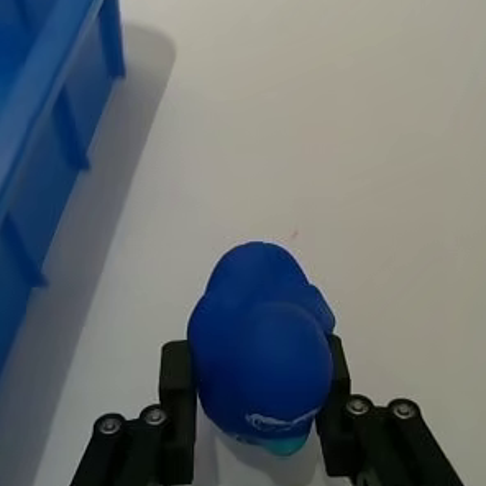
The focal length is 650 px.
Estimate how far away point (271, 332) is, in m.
0.15
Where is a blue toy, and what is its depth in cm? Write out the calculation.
Location: (261, 345)
Edges: (223, 430), (301, 267)
Size in pixels = √((301 − 223)² + (430 − 267)²) = 181 px
True size ≈ 4.5 cm
Distance from the camera = focal length × true size ÷ size in pixels = 650 × 4.5 ÷ 181 = 16.2 cm
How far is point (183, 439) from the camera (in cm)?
14.3
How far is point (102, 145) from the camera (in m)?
0.25
